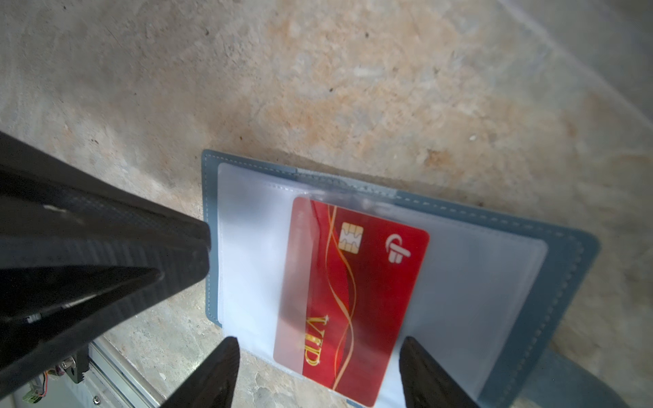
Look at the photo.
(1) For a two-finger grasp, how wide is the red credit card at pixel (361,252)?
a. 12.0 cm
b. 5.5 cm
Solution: b. 5.5 cm
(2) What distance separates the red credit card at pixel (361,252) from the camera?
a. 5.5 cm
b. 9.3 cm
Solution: b. 9.3 cm
